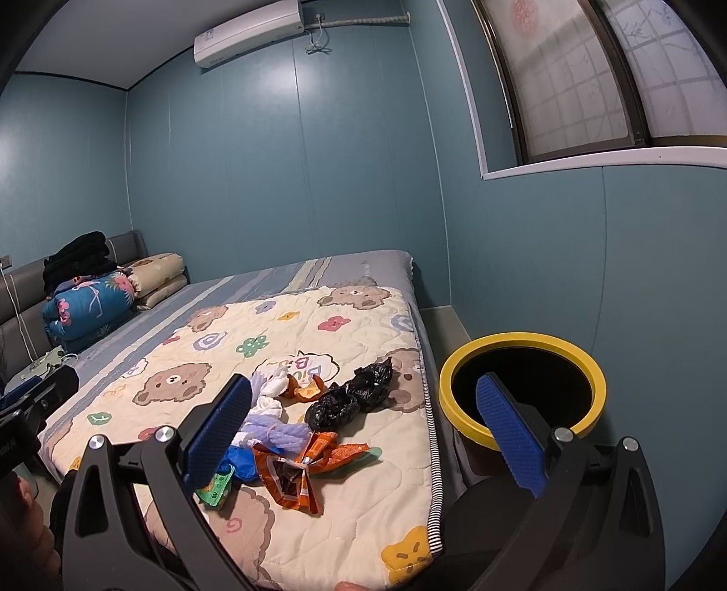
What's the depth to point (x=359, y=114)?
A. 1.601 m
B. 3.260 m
A. 1.601 m
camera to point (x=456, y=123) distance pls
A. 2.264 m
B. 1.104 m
B. 1.104 m
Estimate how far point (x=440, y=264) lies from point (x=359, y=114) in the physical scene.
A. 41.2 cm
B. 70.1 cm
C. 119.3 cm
C. 119.3 cm
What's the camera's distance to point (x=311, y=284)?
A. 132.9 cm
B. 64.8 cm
A. 132.9 cm
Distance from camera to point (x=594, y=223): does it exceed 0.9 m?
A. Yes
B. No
B. No
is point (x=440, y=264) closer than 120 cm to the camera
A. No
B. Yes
A. No
